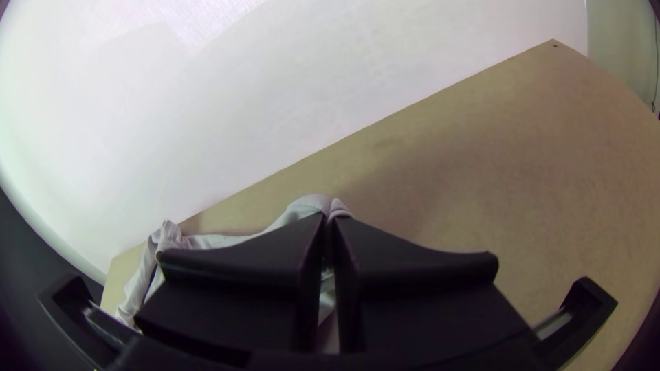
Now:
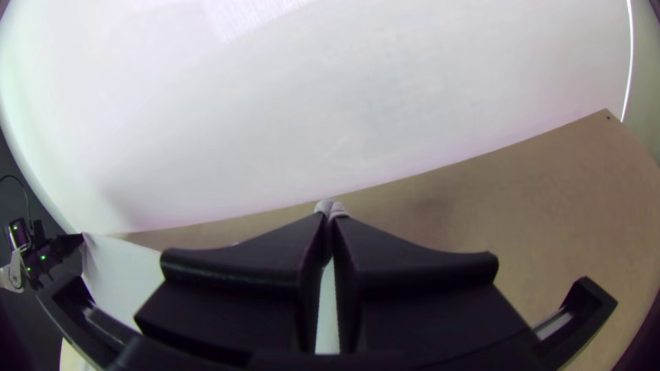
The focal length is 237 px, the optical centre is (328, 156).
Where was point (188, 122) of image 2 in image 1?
[178, 120]
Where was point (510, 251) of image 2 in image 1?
[460, 166]
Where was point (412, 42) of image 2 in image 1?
[343, 17]
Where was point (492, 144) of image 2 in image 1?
[438, 87]
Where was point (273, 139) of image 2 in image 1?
[249, 118]
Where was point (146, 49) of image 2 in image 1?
[134, 66]
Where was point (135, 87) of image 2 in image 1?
[129, 101]
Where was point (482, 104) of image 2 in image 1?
[418, 54]
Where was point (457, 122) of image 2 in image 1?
[399, 74]
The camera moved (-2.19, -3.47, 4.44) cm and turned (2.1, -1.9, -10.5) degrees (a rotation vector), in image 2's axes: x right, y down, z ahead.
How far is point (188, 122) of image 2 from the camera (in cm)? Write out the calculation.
Same point in image 1: (178, 120)
Lens distortion: too large to triangulate
Depth by eye ~ 22.5 cm
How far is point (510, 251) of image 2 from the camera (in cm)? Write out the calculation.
Same point in image 1: (460, 166)
Lens distortion: too large to triangulate
Depth by eye ~ 12.2 cm
